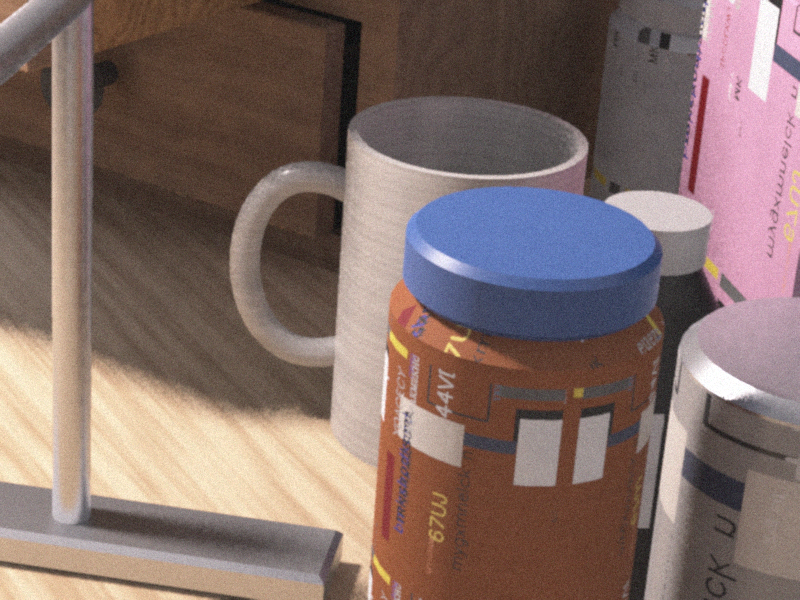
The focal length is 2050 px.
Check whether the distance from the camera to the jar at x=516, y=399 is below 0.61 m. (Y/N)
=> Y
Check whether the distance from the camera to pixel x=796, y=23 is below 1 m. (Y/N)
=> Y
Check whether the distance from the camera to pixel x=224, y=178 is below 2 m. (Y/N)
=> Y
